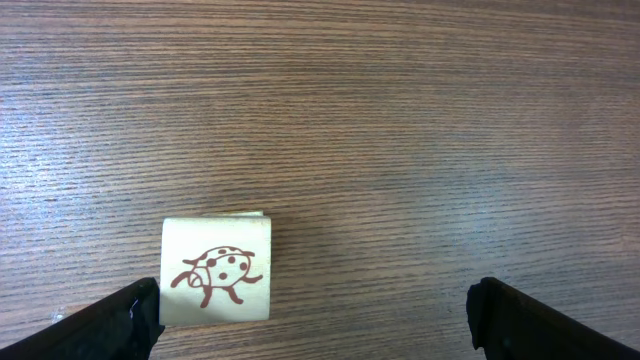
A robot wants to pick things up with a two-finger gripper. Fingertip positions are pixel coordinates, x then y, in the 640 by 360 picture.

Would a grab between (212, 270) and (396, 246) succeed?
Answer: No

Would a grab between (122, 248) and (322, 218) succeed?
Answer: Yes

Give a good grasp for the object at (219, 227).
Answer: [[151, 256], [298, 251]]

